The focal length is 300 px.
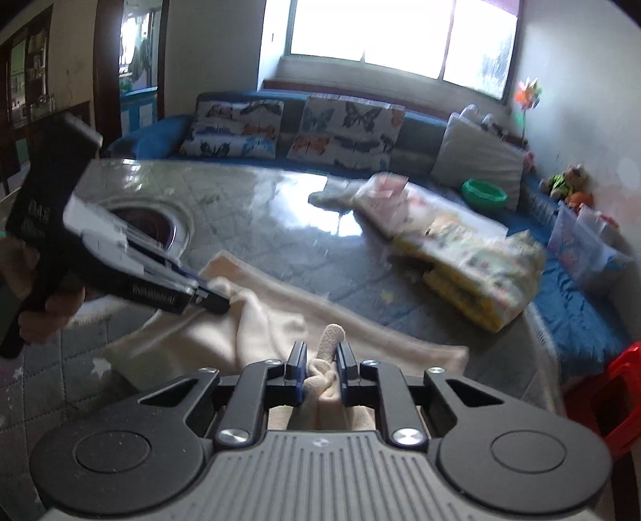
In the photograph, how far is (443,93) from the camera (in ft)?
6.734

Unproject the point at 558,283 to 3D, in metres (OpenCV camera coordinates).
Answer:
(1.000, 0.014, 0.960)

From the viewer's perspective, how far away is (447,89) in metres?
2.022

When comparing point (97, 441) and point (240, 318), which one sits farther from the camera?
point (240, 318)

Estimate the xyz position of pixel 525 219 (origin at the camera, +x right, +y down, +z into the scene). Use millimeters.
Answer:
(1203, -358, 1429)

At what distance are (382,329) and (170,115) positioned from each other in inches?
94.10

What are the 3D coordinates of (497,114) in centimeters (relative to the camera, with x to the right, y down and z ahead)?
(159.6, -149.6, 204.3)

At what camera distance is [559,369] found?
0.665 meters

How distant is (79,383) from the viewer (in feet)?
0.624

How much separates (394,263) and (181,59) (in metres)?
2.293

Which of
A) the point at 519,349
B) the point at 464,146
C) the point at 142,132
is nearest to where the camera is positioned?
the point at 519,349

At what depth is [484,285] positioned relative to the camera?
0.990 feet

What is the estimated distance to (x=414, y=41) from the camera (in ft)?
6.193

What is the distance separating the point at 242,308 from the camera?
0.815ft

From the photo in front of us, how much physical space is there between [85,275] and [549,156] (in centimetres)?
235.7

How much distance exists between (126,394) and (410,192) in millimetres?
422

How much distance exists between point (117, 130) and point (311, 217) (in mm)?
2941

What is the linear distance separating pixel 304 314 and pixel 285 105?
179.2 cm

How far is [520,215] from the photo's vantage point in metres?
1.472

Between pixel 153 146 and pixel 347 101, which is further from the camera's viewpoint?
pixel 347 101

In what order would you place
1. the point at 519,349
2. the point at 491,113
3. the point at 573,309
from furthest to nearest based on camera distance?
the point at 491,113 > the point at 573,309 > the point at 519,349

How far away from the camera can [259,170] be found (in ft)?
1.936

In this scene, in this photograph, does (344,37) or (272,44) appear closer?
(272,44)
